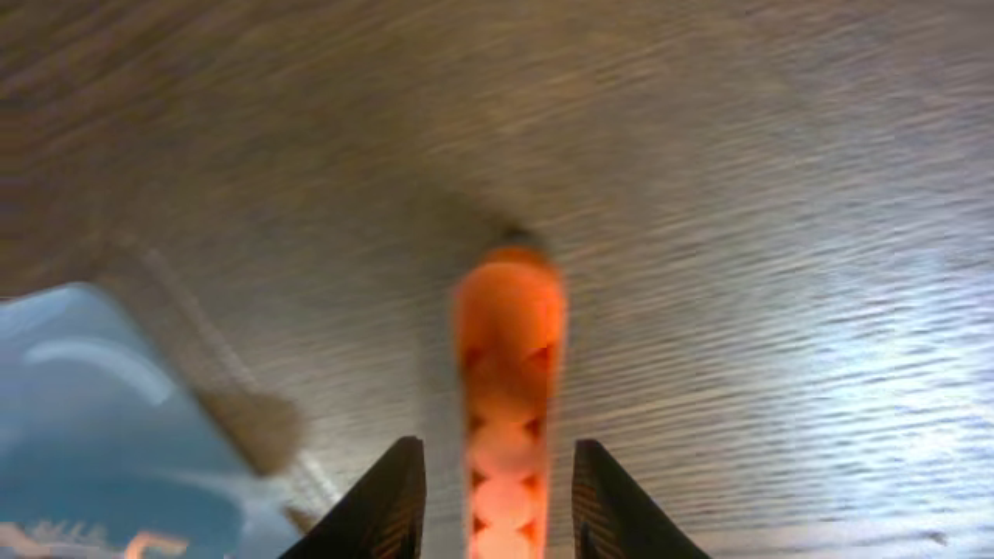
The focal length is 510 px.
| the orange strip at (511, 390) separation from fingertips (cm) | 1.5 |
